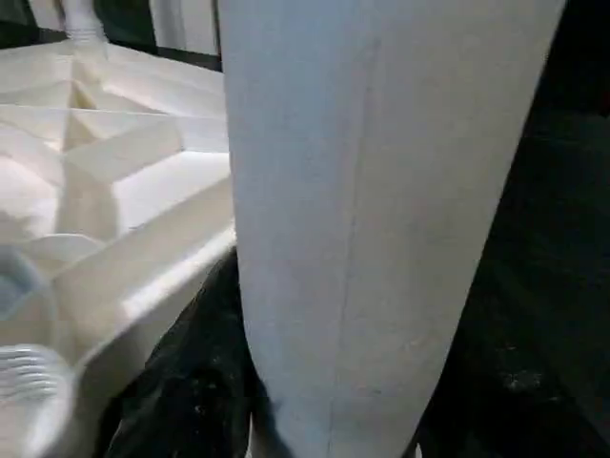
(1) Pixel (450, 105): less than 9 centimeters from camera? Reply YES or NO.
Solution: YES.
